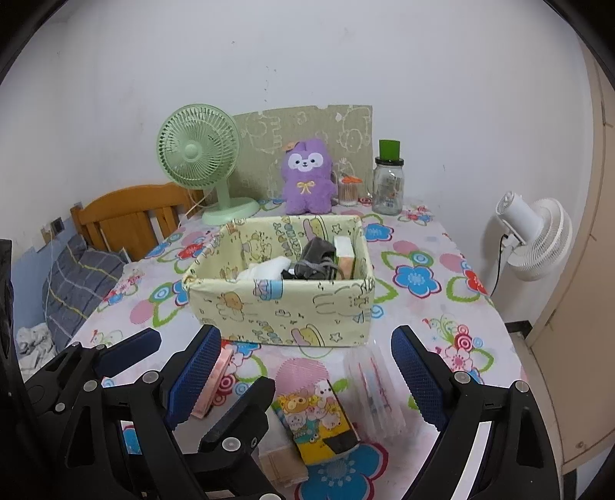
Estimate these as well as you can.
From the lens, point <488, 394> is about 5.7 cm away.
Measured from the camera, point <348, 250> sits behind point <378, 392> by 10.4 cm.
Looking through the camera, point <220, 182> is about 53.6 cm away.
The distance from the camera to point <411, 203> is 62.9 cm.
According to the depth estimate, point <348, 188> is 60.0 cm from the camera.
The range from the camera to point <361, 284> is 20.3 cm.
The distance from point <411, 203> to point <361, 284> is 53.5 cm.
